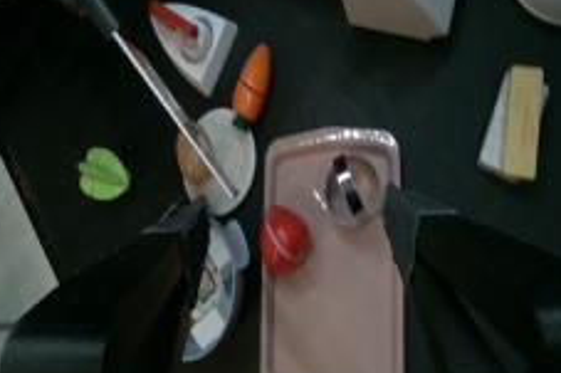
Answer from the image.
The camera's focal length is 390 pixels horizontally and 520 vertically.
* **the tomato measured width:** 5 centimeters
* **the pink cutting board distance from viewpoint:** 40 centimeters
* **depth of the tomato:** 39 centimeters
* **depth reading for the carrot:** 45 centimeters
